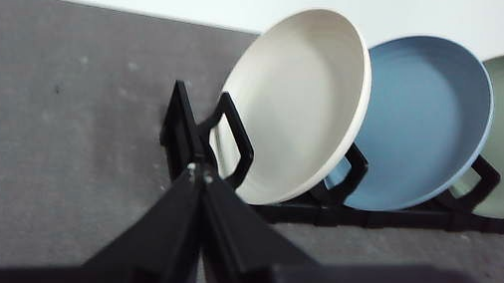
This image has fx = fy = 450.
Question: To set a cup down as far from the light blue plate at 423,133 as possible, which side of the image should it go on, left or right?
Answer: Left

Question: For the shortest reach from an image edge to the light blue plate at 423,133, should the arm enter from the left or right edge?
Answer: Right

